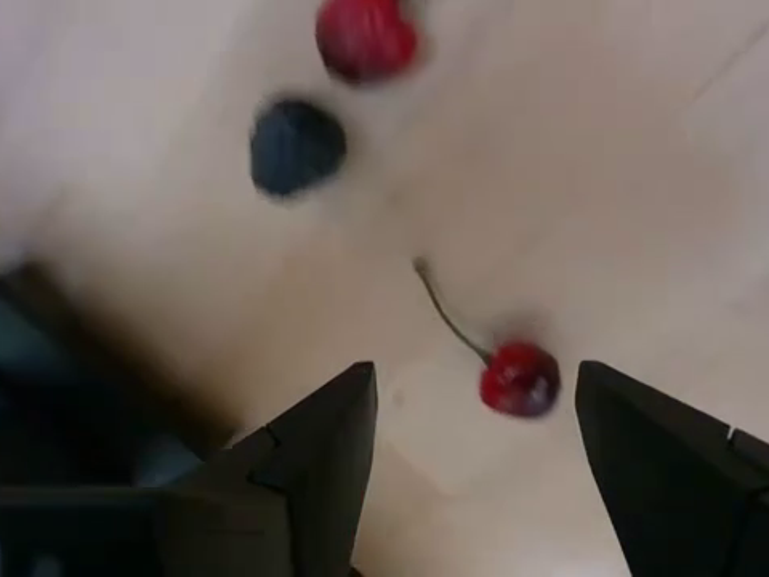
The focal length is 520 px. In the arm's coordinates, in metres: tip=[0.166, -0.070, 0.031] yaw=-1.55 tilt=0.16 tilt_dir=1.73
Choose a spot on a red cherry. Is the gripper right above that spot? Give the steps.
Red cherry: pixel (519, 382)
Going straight down, the gripper lands at: (476, 298)
Gap right in the image ~ 0.014 m
Gap up in the image ~ -0.022 m
Image right, in the arm's axes = (cos(yaw), sin(yaw)) = (cos(-1.55), sin(-1.55)) = (0.021, -1.000)
Image up, in the arm's axes = (-sin(yaw), cos(yaw)) = (1.000, 0.021)
Move = gap right * image right + gap up * image up = 0.014 * (0.021, -1.000) + (-0.022) * (1.000, 0.021) = (-0.022, -0.014) m
New position = tip + move = (0.166, -0.070) + (-0.022, -0.014) = (0.144, -0.084) m
Distance to move = sqrt((-0.022)**2 + (-0.014)**2) = 0.026 m
Lined up (within 0.02 m)? 0.026 >= 0.02, so no
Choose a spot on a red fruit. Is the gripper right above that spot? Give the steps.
Red fruit: pixel (367, 39)
Going straight down, the gripper lands at: (476, 298)
Gap right in the image ~ -0.027 m
Gap up in the image ~ 0.070 m
Image right, in the arm's axes = (cos(yaw), sin(yaw)) = (cos(-1.55), sin(-1.55)) = (0.021, -1.000)
Image up, in the arm's axes = (-sin(yaw), cos(yaw)) = (1.000, 0.021)
Move = gap right * image right + gap up * image up = -0.027 * (0.021, -1.000) + 0.070 * (1.000, 0.021) = (0.069, 0.028) m
New position = tip + move = (0.166, -0.070) + (0.069, 0.028) = (0.235, -0.042) m
Distance to move = sqrt(0.069**2 + 0.028**2) = 0.074 m
Lined up (within 0.02 m)? 0.074 >= 0.02, so no
